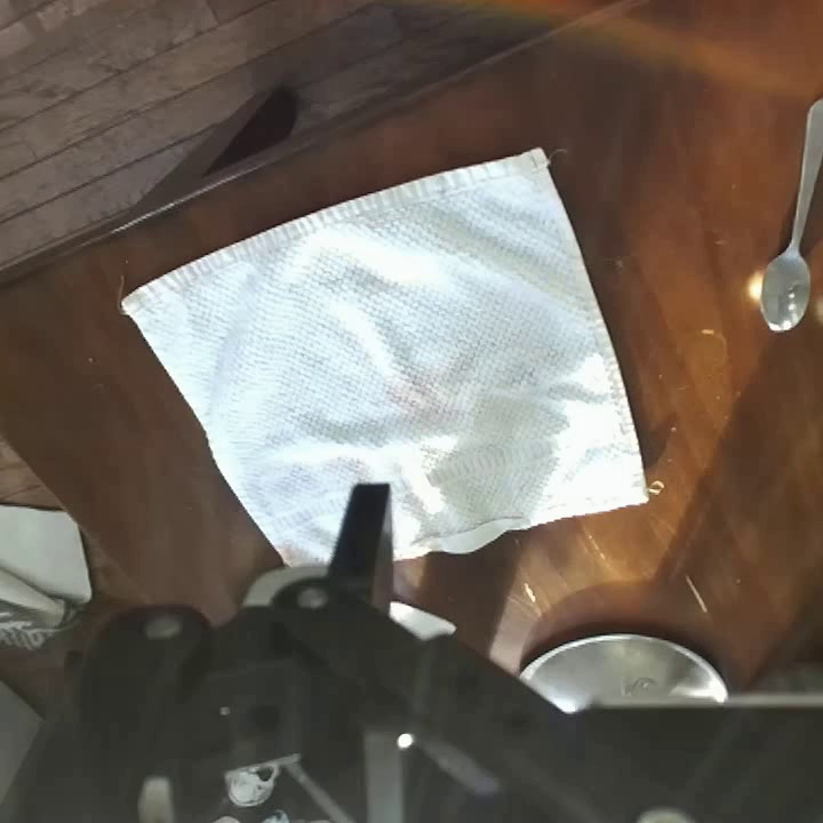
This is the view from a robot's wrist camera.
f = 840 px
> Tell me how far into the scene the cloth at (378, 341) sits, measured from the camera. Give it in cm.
Roughly 55.1 centimetres.
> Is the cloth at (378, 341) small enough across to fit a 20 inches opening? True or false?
True.
